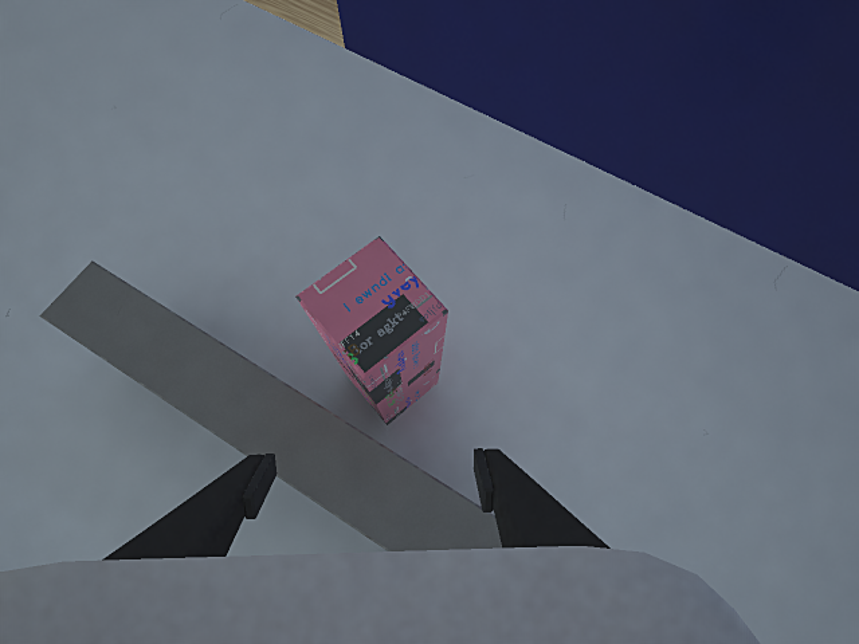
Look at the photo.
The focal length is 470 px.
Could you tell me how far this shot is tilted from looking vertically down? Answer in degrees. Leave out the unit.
20
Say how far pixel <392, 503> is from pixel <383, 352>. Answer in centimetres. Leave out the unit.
6.2
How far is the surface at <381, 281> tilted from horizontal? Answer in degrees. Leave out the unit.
0
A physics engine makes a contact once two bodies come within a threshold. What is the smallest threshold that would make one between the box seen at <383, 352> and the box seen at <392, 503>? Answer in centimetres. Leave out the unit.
1.1
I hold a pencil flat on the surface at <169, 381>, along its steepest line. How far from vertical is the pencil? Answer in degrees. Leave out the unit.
90
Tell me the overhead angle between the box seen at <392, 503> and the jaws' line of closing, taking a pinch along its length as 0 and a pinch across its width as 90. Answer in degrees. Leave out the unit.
33
